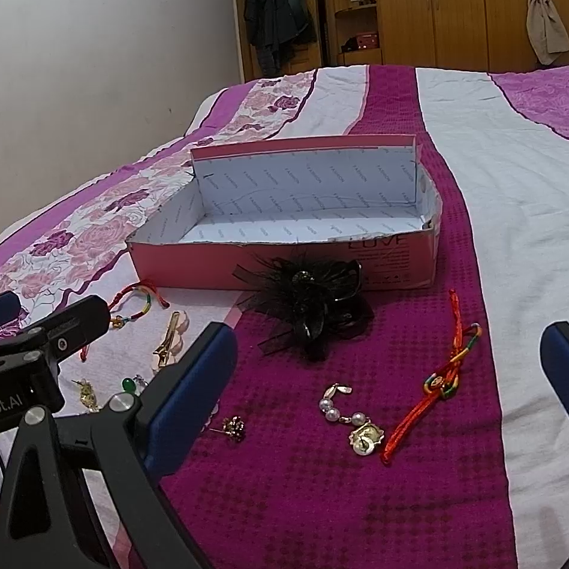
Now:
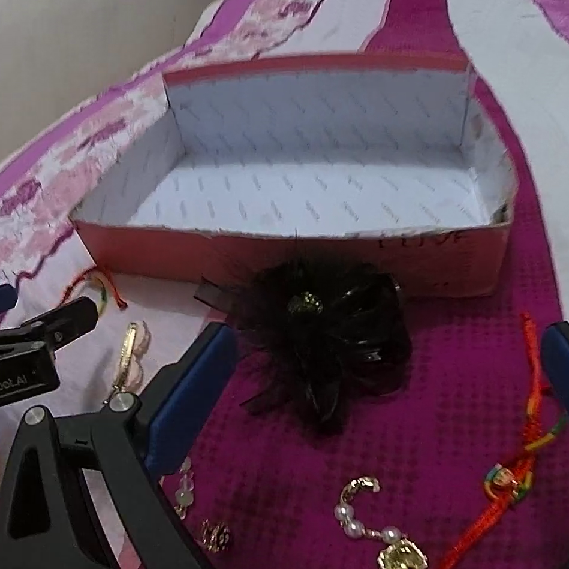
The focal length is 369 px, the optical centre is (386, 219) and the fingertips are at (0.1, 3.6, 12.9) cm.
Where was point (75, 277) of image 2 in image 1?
[122, 290]
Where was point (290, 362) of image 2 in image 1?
[293, 310]
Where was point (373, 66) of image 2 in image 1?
[348, 145]
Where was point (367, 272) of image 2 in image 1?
[342, 263]
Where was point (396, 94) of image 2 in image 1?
[364, 165]
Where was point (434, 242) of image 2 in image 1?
[383, 243]
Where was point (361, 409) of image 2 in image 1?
[338, 346]
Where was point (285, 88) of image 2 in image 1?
[284, 163]
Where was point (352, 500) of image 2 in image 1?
[331, 398]
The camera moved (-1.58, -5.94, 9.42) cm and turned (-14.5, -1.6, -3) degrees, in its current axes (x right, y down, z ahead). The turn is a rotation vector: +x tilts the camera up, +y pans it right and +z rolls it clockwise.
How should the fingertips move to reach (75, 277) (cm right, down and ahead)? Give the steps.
Same point in image 1: (122, 290)
Lens distortion: large, but it has little effect on this depth
With the camera's turn undone = (122, 290) rotated by (14.5, 1.6, 3) degrees = (139, 182)
Shift in y = 182 - 277 = -95 px
Pixels from centre = 182 - 219 = -37 px
Depth = (focal length * move down - pixels from centre * move ahead) / shift = (369 * (-5.94) - (-37) * 9.42) / (-95) = (-2191.86 - (-348.54)) / (-95) = -1843.32 / (-95) = 19.4 cm
Right of the camera: about -22.6 cm
Down from the camera: about 4.3 cm
Offset = (right, down, depth) - fingertips = (-22.6, 4.3, 19.4) - (0.1, 3.6, 12.9) = (-22.7, 0.7, 6.5) cm
Between the fingers? no
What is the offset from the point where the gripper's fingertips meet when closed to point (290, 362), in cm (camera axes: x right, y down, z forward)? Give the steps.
Same point in image 1: (293, 310)
Lens distortion: large, but it has little effect on this depth
With the camera's turn undone = (293, 310) rotated by (14.5, 1.6, 3) degrees = (304, 210)
Shift in y = 210 - 362 = -152 px
Pixels from centre = 210 - 219 = -9 px
Depth = (focal length * move down - pixels from centre * move ahead) / shift = (369 * (-5.94) - (-9) * 9.42) / (-152) = (-2191.86 - (-84.78)) / (-152) = -2107.08 / (-152) = 13.9 cm
Right of the camera: about -3.9 cm
Down from the camera: about 5.8 cm
Offset = (right, down, depth) - fingertips = (-3.9, 5.8, 13.9) - (0.1, 3.6, 12.9) = (-4.0, 2.2, 1.0) cm
Between the fingers? no
